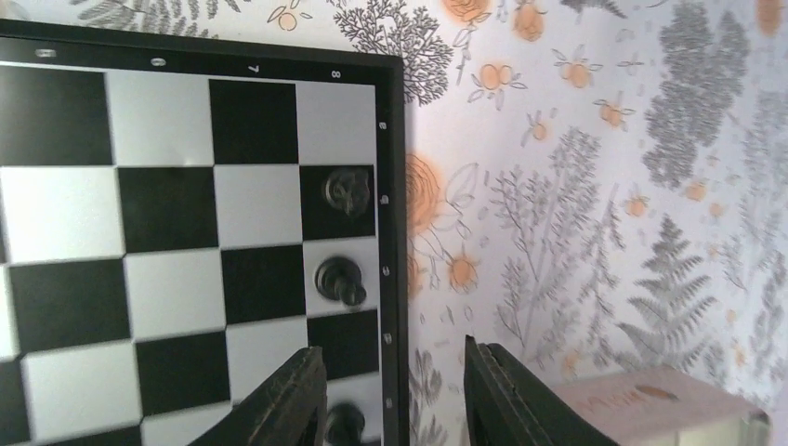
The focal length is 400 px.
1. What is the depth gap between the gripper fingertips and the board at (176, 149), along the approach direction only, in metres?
0.068 m
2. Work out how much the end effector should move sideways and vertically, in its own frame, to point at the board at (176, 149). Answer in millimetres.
84 mm left and 35 mm up
